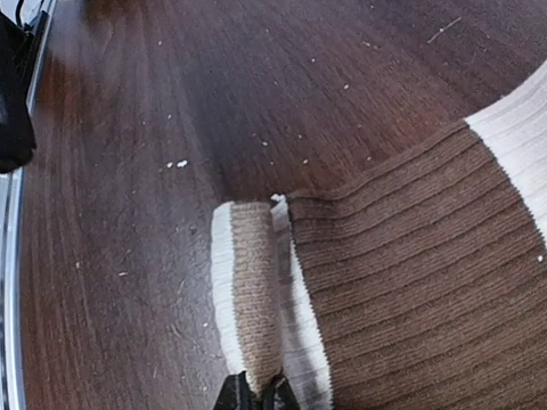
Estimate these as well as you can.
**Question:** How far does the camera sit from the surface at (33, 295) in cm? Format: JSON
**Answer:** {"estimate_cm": 17.1}

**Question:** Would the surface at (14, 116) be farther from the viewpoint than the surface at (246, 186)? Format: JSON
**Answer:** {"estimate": false}

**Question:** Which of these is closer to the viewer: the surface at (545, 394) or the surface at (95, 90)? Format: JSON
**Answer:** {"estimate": "surface at (545, 394)"}

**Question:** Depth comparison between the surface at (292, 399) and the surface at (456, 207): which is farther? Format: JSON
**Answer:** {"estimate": "surface at (456, 207)"}

